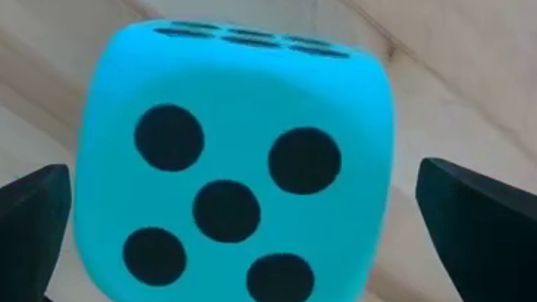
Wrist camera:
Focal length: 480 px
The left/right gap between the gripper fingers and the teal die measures 0.2 in left.
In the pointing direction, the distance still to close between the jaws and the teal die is 0.3 in.
